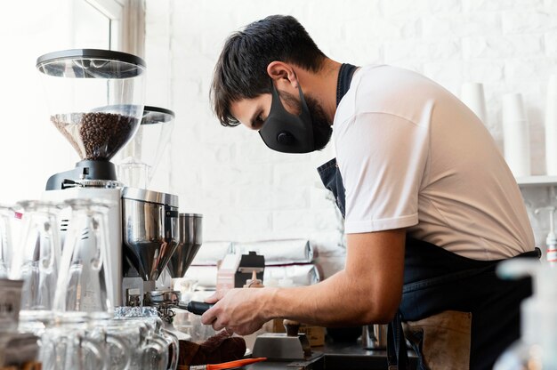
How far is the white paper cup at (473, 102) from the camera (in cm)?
291.2
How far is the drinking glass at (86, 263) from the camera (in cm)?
103.2
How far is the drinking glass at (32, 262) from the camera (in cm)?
102.6
